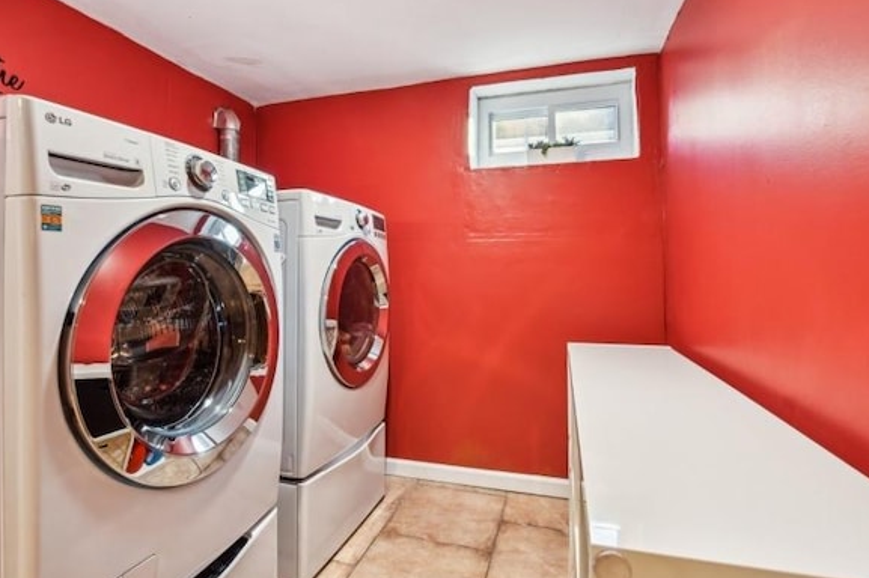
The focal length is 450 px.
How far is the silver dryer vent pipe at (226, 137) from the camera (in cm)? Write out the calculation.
Edge pixels: (226, 107), (226, 158)
Real span ≈ 24.8 cm
Span in the image = 158 - 107 = 51 px
Distance = focal length × real span / span in the image = 450 × 24.8 / 51 = 218.8 cm
